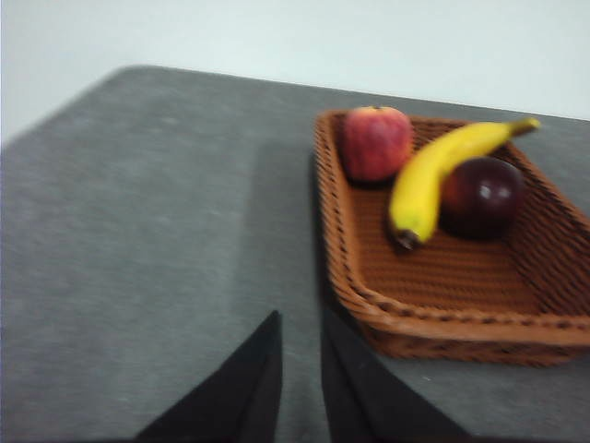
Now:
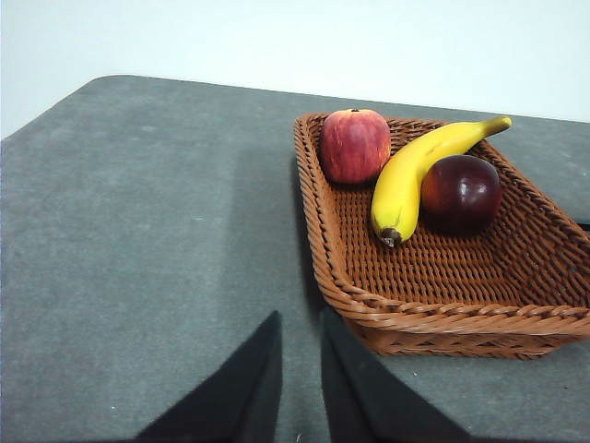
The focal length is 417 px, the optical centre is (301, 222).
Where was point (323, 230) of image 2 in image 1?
[339, 230]
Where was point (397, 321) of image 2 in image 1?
[412, 326]
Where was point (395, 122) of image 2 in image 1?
[418, 119]
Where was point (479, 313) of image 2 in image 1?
[496, 320]
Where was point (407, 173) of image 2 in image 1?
[428, 174]
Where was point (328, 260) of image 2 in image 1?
[344, 262]
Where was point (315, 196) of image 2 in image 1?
[333, 194]
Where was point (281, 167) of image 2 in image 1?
[299, 163]
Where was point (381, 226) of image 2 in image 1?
[398, 227]
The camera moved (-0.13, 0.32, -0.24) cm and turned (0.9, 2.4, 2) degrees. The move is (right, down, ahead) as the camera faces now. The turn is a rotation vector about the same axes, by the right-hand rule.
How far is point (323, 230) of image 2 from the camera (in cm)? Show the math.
In image 1: (339, 230)
Lens distortion: small
With the camera's turn undone = (339, 230) rotated by (-0.9, -2.4, -2) degrees = (322, 235)
Shift in y = 235 - 230 = 5 px, too small to triangulate
Estimated depth ~ 26.7 cm
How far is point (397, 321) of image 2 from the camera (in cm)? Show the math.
In image 1: (412, 326)
Lens distortion: small
With the camera's turn undone = (412, 326) rotated by (-0.9, -2.4, -2) degrees = (398, 328)
Shift in y = 328 - 321 = 7 px, too small to triangulate
Estimated depth ~ 20.3 cm
